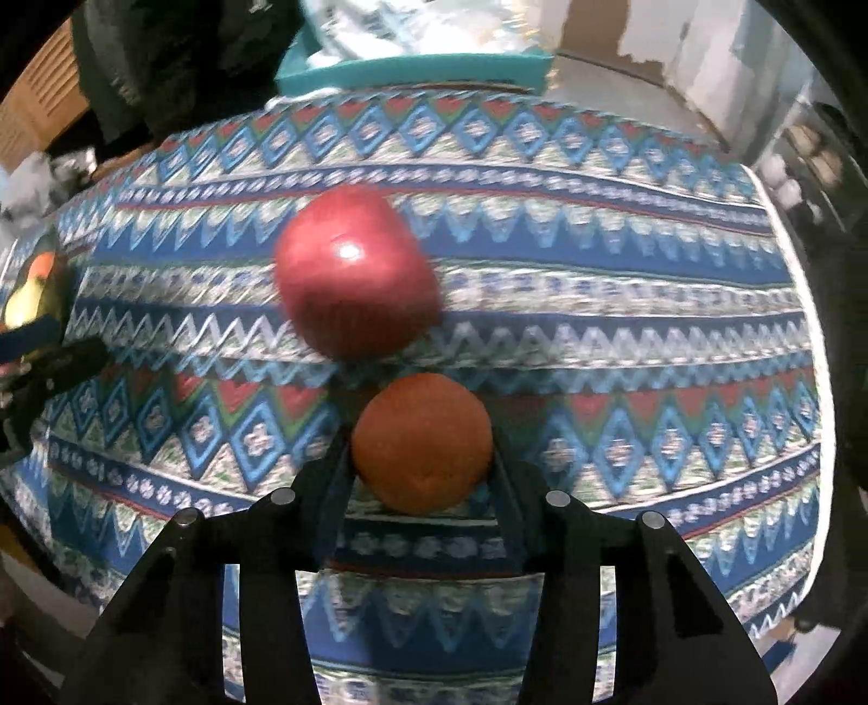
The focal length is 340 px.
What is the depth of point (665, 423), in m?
0.14
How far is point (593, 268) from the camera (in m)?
0.17
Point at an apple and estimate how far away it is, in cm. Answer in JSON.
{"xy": [357, 282], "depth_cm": 10.7}
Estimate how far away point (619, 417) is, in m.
0.14
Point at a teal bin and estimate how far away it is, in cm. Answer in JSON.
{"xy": [414, 67], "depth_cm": 29.2}
